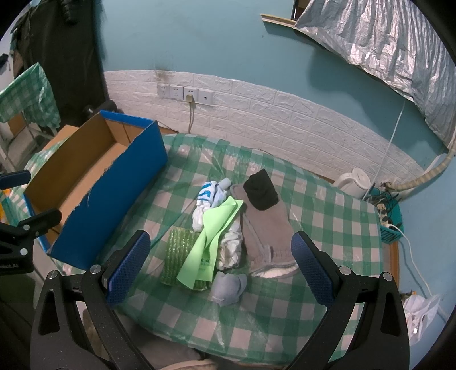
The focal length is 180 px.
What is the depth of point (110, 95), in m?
0.965
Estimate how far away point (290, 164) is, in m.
0.421
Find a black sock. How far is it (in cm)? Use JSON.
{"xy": [261, 191], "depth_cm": 30.4}
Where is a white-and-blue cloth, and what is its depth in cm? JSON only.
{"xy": [209, 193], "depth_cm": 30.9}
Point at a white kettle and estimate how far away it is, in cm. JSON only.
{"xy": [353, 181], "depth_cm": 60.3}
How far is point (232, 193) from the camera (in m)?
0.359
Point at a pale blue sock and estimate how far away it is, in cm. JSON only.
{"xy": [229, 287], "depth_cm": 22.1}
